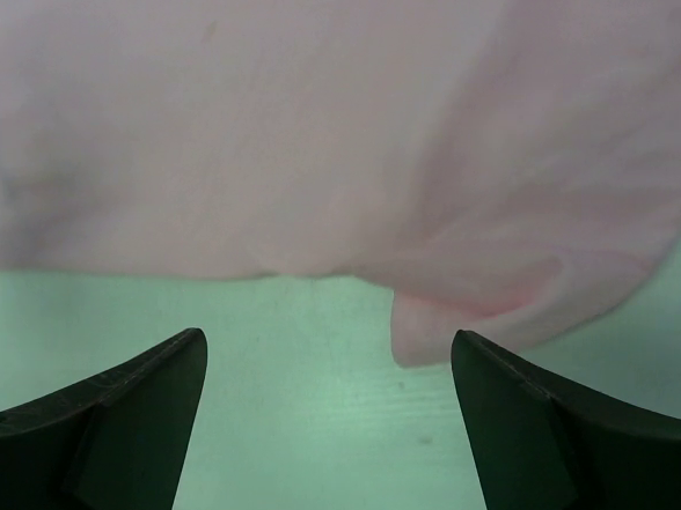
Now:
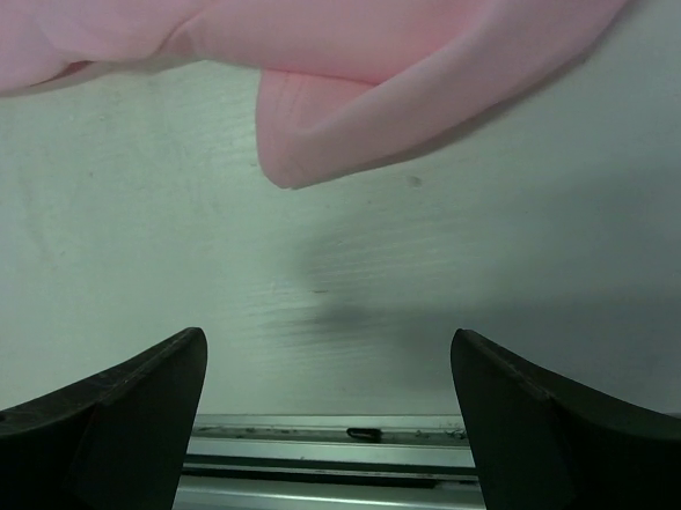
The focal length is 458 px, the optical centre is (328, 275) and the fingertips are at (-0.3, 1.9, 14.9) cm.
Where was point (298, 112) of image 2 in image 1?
[420, 322]
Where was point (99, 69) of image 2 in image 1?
[279, 276]
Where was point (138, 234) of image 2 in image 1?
[287, 383]
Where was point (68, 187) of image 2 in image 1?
[238, 345]
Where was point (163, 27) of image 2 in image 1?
[333, 260]
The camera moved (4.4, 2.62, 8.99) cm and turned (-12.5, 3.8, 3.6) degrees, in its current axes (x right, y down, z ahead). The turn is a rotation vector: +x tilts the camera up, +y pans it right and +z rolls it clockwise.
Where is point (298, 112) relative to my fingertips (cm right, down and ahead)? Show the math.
Same point in image 1: (420, 322)
Lens distortion: small
With the camera's turn undone = (420, 322) rotated by (12.5, -3.8, -3.6) degrees = (388, 217)
Disparity in y = 217 - 112 = 105 px
Pixels from centre = 217 - 275 = -58 px
Depth = (focal length * move down - pixels from centre * move ahead) / disparity = (458 * 2.62 - (-58) * 8.99) / 105 = (1199.96 - (-521.42)) / 105 = 1721.38 / 105 = 16.4 cm
Right of the camera = (x - centre x) * depth / focal length = (298 - 328) * 16.4 / 458 = -1.1 cm
Down from the camera = (y - centre y) * depth / focal length = (112 - 275) * 16.4 / 458 = -5.8 cm
Offset = (right, down, depth) - fingertips = (-1.1, -5.8, 16.4) - (-0.3, 1.9, 14.9) = (-0.8, -7.7, 1.5) cm
Between the fingers? no
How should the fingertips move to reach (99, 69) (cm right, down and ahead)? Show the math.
Same point in image 1: (279, 276)
Lens distortion: small
With the camera's turn undone = (279, 276) rotated by (12.5, -3.8, -3.6) degrees = (243, 178)
Disparity in x = 243 - 99 = 144 px
Pixels from centre = 243 - 328 = -85 px
Depth = (focal length * move right - pixels from centre * move ahead) / disparity = (458 * 4.4 - (-85) * 8.99) / 144 = (2015.2 - (-764.15)) / 144 = 2779.35 / 144 = 19.3 cm
Right of the camera ~ -9.8 cm
Down from the camera ~ -8.8 cm
Offset = (right, down, depth) - fingertips = (-9.8, -8.8, 19.3) - (-0.3, 1.9, 14.9) = (-9.5, -10.7, 4.4) cm
Between the fingers? no
